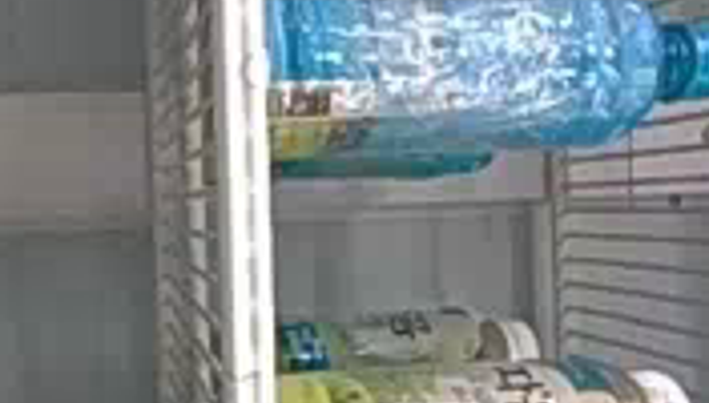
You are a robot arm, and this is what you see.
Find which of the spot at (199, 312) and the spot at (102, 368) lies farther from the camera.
the spot at (102, 368)
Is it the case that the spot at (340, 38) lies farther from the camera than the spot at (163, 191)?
nope
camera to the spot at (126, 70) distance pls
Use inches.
roughly 22.8 in
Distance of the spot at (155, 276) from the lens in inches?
roughly 22.8 in
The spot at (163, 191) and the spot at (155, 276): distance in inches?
roughly 2.3 in
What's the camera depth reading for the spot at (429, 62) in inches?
roughly 12.7 in
